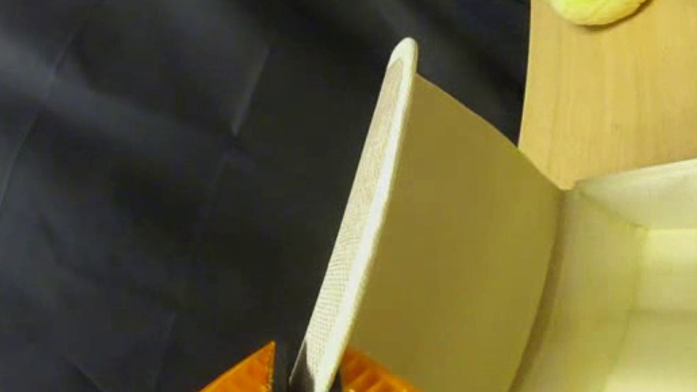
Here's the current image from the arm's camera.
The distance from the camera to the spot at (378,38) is 0.93m.
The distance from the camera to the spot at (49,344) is 0.64m.
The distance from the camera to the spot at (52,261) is 0.65m.
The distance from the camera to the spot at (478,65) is 1.03m.
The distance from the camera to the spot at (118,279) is 0.70m.
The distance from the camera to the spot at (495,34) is 1.02m.
